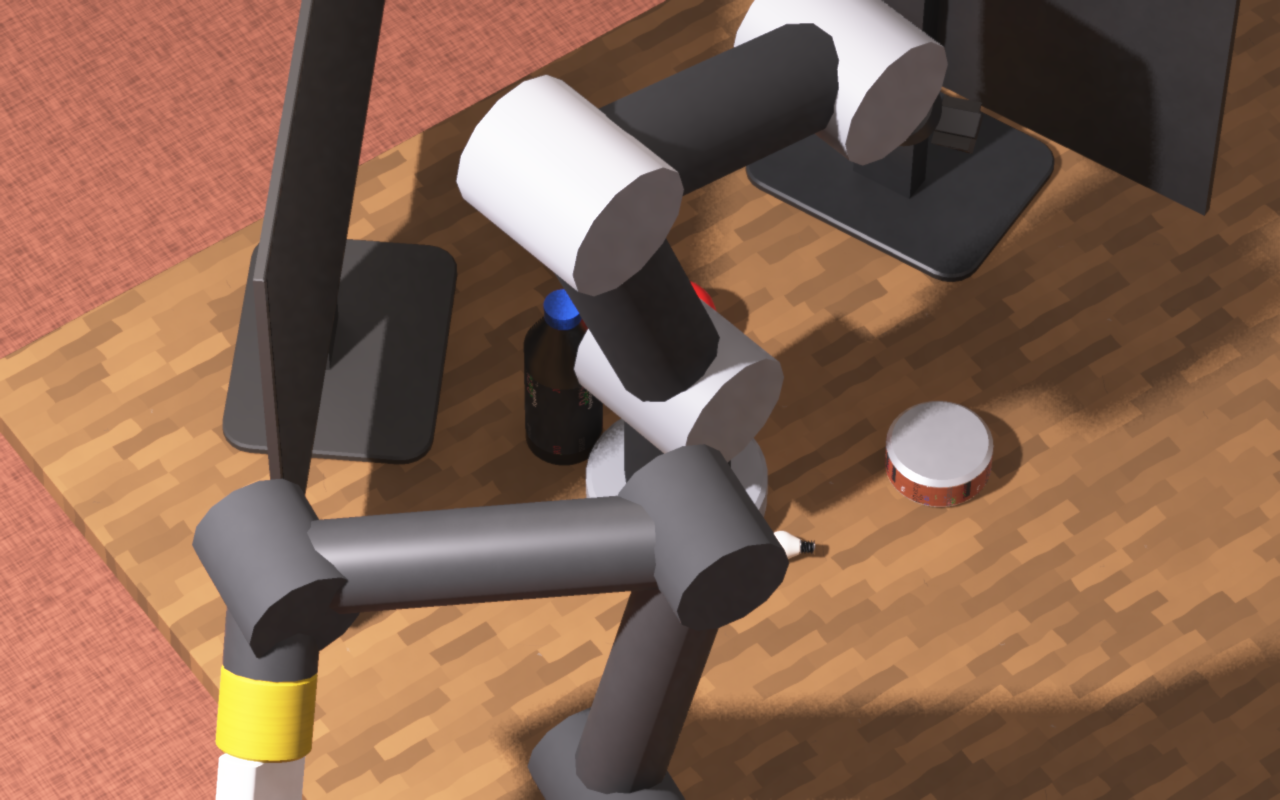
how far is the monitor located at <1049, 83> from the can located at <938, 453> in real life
0.3 m
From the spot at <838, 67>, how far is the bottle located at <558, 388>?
0.4 m
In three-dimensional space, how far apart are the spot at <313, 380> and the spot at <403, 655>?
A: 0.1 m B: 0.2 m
B
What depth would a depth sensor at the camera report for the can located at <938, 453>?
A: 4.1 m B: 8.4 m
A
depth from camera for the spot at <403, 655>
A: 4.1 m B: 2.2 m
A
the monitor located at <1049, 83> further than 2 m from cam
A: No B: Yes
B
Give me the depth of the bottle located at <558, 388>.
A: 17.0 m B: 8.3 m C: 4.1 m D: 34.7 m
C
